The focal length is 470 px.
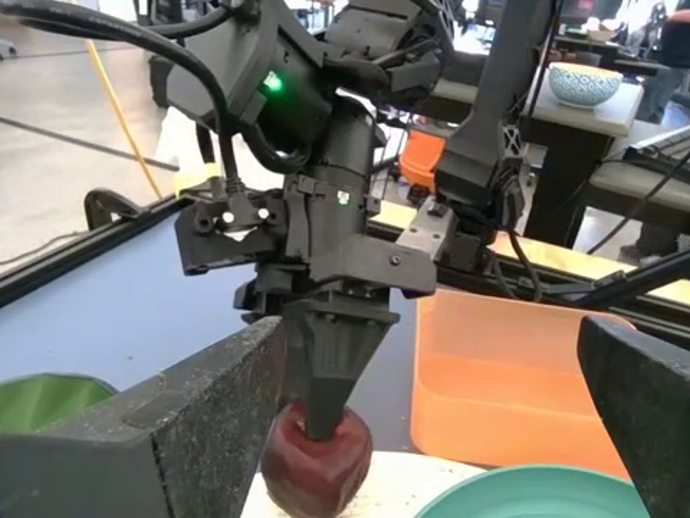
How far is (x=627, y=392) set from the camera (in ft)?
0.270

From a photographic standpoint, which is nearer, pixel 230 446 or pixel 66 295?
pixel 230 446

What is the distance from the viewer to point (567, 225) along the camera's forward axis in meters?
0.785

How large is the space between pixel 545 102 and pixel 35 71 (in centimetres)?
524.1

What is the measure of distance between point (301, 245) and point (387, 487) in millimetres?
168

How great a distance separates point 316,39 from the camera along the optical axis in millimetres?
274

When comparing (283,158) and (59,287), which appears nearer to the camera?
(283,158)

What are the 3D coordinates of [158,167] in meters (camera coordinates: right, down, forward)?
(-1.127, -0.557, 2.957)

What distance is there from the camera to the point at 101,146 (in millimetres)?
3208

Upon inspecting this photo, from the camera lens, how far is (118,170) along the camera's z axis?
9.620 ft

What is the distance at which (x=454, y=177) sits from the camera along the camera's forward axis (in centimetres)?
45.9

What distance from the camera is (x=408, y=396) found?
37.5 centimetres

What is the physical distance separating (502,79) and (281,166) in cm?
26.0

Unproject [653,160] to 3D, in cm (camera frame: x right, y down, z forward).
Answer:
(53.0, -17.0, 74.9)

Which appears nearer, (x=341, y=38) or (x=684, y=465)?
(x=684, y=465)

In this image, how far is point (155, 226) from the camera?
22.88 inches

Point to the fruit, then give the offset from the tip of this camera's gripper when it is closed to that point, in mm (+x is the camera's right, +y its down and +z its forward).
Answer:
(316,459), offset (-36, 88, 144)

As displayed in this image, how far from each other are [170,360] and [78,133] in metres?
3.545
